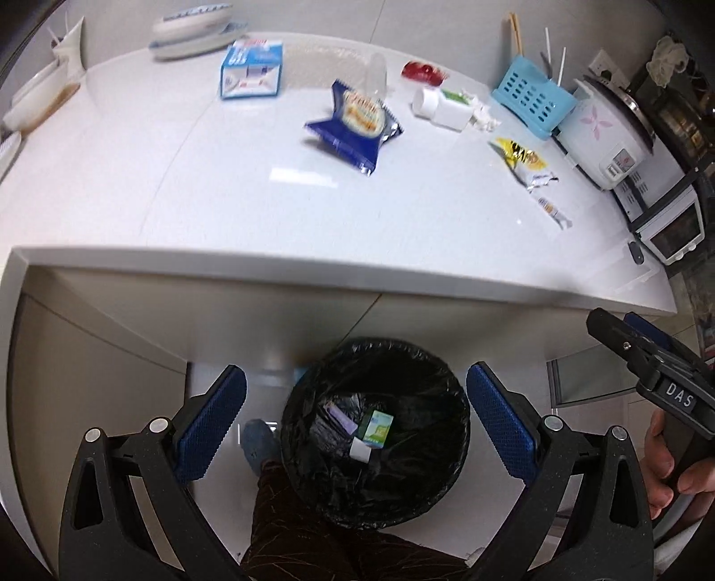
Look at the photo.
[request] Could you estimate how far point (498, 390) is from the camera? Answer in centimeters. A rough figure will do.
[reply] Its depth is about 8 cm.
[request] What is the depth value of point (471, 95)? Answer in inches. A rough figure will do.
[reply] Estimated at 12 in.
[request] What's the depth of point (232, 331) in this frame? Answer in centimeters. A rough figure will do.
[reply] Somewhere near 39 cm.
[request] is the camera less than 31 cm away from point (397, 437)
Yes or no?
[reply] no
